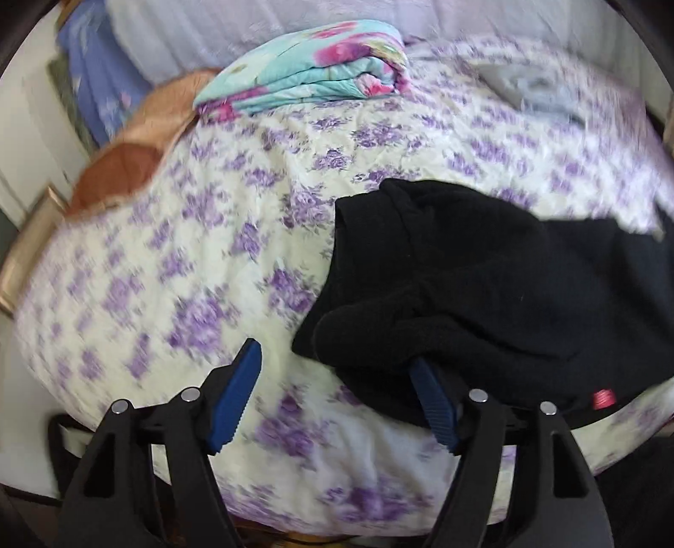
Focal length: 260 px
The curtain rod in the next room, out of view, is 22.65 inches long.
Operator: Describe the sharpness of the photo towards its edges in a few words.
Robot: Somewhat blurry
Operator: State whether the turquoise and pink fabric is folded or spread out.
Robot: Folded up
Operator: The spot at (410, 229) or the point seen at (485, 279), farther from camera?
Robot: spot at (410, 229)
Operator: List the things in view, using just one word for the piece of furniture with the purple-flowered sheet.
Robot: Bed
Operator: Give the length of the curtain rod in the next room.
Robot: The curtain rod in the next room is 22.65 inches long.
